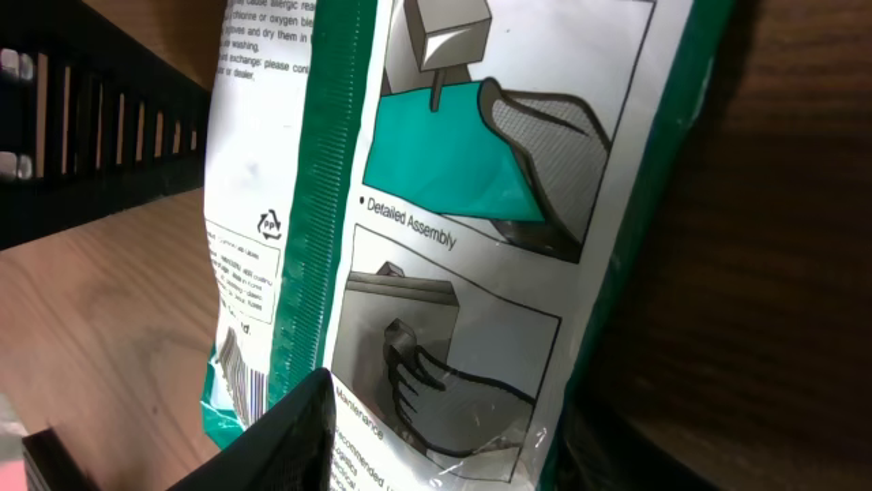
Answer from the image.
1. Which side of the barcode, right or left from the camera's view, is nearer to the package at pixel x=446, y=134 for a hand to reach in?
Right
2. Reading the photo as a north-up map, which of the barcode or the package would you reach first when walking in from its southern edge?
The barcode
3. Turning the camera which way, left or right, would fail to move the barcode toward the centre of the frame?
Right
4. If a waterline drawn on the image rose steadily from its bottom edge, which of the package or the barcode would it reach last?
The package
